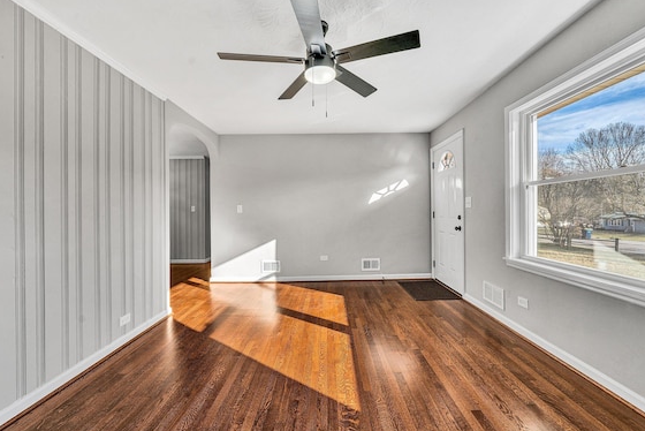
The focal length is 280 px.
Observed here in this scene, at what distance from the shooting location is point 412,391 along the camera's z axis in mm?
1802

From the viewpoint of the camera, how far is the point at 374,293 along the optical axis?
3964 millimetres

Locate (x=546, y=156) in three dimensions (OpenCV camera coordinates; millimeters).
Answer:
(1964, -518, 2383)

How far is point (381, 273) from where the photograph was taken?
470 centimetres

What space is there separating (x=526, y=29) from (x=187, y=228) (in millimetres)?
7091

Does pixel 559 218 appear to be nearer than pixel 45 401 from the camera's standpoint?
No

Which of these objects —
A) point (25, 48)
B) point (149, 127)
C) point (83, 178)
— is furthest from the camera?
point (149, 127)

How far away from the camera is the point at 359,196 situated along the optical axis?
15.4 ft

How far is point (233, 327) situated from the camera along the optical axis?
291 centimetres

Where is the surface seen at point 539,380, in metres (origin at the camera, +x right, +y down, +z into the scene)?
(1.47, 1.11, 1.85)

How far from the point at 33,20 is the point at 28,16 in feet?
0.11

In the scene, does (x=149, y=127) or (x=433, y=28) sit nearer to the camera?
(x=433, y=28)

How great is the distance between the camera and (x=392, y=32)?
203cm

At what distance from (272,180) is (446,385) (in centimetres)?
373

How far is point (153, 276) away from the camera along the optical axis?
305 centimetres

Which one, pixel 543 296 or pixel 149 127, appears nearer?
pixel 543 296

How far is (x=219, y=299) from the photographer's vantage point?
3888 mm

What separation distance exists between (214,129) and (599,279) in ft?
15.5

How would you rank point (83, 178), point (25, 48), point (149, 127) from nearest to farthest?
point (25, 48) < point (83, 178) < point (149, 127)

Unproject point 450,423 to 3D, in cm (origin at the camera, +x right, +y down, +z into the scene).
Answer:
(70, 113, 153)

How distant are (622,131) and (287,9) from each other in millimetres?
2303

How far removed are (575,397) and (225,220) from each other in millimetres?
4524

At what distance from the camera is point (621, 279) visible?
1715mm
